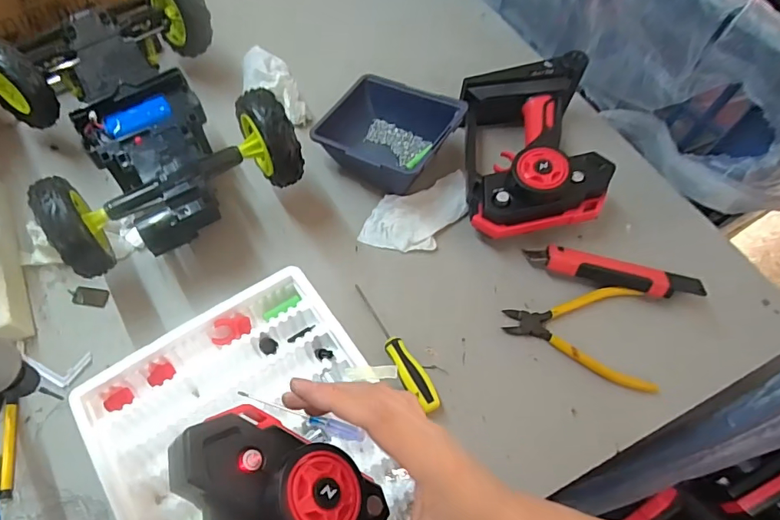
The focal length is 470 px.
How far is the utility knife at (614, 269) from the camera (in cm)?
48.4
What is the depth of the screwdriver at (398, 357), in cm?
47.3
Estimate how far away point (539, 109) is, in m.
0.478
